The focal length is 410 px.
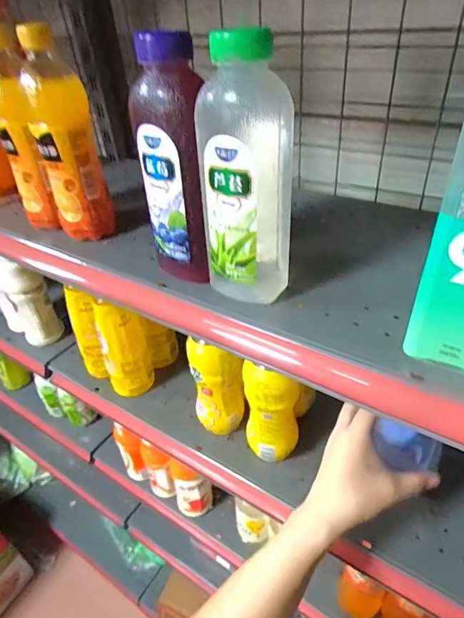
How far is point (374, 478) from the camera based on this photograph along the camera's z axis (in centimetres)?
39.3

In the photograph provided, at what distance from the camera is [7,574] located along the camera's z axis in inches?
56.60

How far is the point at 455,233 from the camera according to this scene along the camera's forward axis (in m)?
0.23

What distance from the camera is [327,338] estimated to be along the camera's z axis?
353 mm

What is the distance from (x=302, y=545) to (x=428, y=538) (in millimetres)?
185

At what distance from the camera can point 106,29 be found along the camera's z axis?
612 millimetres

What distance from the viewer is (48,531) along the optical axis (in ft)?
5.53

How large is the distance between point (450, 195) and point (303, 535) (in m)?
0.32

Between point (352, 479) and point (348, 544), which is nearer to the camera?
point (352, 479)

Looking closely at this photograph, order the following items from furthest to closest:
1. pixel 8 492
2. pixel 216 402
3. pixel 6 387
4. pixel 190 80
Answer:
pixel 8 492, pixel 6 387, pixel 216 402, pixel 190 80

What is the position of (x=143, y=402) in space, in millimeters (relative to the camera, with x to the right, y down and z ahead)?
(-145, 155, 673)

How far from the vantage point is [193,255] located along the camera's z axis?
1.228ft

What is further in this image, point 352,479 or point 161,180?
point 352,479

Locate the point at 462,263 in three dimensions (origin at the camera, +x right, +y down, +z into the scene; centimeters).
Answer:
(13.5, -2.6, 23.8)

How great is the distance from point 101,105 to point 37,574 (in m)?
1.70

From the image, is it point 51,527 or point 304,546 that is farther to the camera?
point 51,527

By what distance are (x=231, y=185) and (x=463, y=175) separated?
0.497ft

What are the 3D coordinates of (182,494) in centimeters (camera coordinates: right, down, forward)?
(-9.0, 33.9, 74.4)

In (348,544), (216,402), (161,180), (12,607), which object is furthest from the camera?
(12,607)

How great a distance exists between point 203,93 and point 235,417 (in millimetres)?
419

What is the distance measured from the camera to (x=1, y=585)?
4.675 ft

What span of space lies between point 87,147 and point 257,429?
376mm

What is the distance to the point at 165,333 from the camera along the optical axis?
2.202 ft
